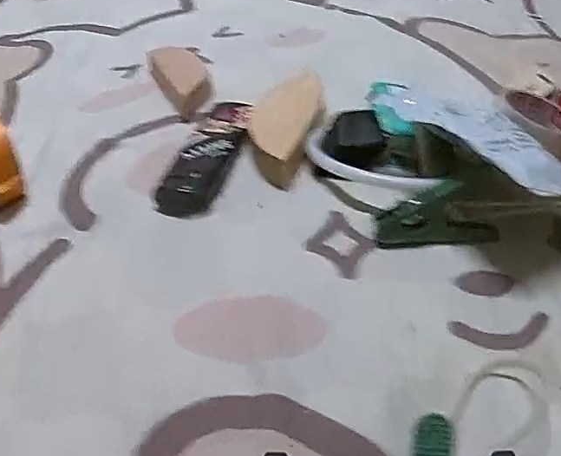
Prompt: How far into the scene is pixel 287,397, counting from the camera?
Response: 15 cm

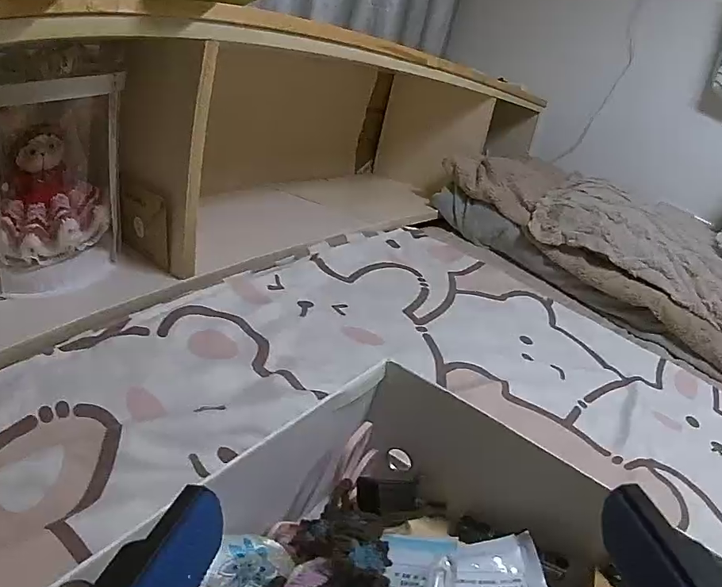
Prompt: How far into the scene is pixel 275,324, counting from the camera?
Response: 50 cm

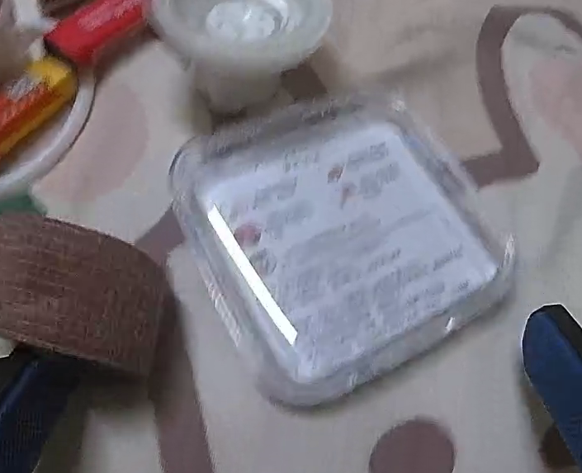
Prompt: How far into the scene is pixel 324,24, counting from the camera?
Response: 13 cm

